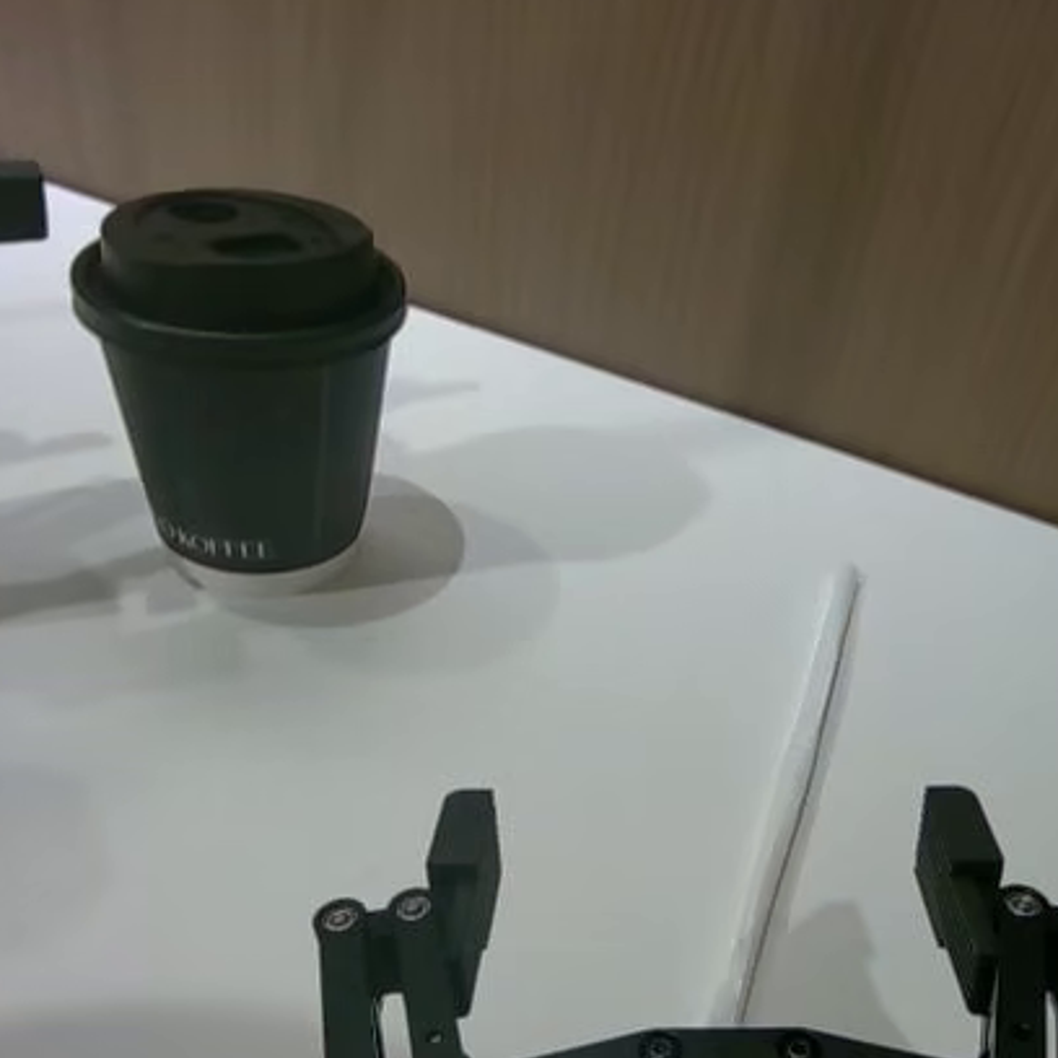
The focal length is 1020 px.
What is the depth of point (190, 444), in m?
0.28
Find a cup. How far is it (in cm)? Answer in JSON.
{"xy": [247, 400], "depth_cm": 27.0}
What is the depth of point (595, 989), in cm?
24.0
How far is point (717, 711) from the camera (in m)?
0.32
